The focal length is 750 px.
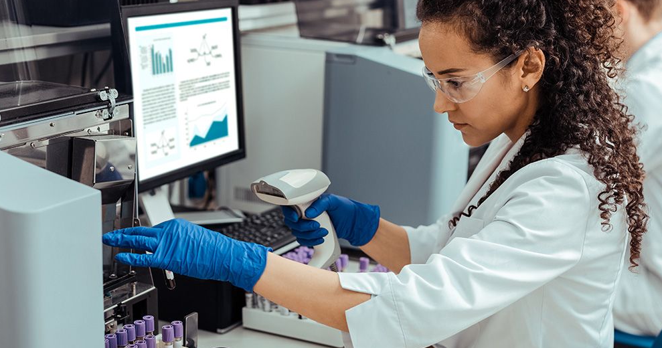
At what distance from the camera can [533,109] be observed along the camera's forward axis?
1.20 m

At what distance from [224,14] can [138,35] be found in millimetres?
281

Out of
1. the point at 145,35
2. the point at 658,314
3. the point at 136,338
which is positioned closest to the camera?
the point at 136,338

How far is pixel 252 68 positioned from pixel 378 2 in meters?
0.46

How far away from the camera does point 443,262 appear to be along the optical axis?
103 cm

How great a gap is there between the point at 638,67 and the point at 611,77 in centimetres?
81

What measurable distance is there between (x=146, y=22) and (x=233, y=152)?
40 centimetres

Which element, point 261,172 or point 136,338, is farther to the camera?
point 261,172

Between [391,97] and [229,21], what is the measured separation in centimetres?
41

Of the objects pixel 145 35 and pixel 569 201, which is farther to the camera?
pixel 145 35

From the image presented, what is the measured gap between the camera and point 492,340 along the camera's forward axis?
121cm

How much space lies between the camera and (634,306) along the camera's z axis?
1.86 metres

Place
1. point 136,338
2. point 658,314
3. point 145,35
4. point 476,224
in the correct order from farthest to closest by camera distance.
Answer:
point 658,314, point 145,35, point 476,224, point 136,338

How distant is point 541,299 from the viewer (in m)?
1.17

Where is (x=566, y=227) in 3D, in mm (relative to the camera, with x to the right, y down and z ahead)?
(337, 77, 1074)

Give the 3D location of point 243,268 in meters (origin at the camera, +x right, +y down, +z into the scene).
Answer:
(-0.12, 0.13, 1.03)

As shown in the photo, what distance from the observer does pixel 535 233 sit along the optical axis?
41.3 inches

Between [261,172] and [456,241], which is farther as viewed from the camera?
[261,172]

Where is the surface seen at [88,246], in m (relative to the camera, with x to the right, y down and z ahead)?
(-0.25, 0.08, 0.77)

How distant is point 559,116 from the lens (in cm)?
114

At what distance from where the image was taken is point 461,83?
3.69 ft

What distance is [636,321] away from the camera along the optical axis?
1.88m

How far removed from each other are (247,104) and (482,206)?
907 mm
